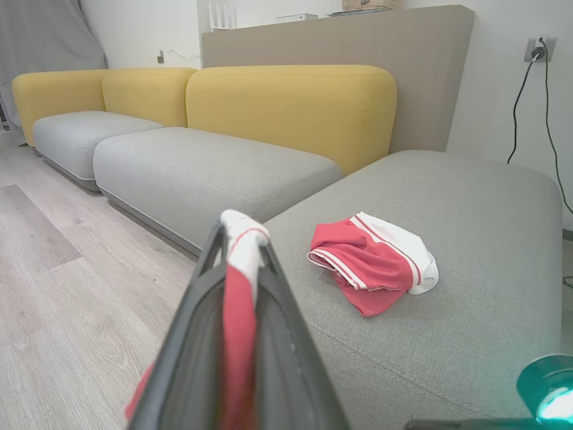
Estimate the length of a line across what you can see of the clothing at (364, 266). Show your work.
Real size ≈ 13.6 cm
Edge pixels: (341, 289), (403, 229)
Size in pixels = √((403 - 341)² + (289 - 229)²) = 86 px
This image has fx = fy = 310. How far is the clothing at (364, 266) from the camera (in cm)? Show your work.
Depth = focal length · real size / size in pixels = 310 · 13.6 / 86 = 49.0 cm
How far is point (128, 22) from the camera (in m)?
2.820
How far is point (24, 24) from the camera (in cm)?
295.2
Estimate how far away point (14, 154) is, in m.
2.787
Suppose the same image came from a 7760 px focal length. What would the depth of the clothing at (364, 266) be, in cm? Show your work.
Depth = focal length · real size / size in pixels = 7760 · 13.6 / 86 = 1227.2 cm
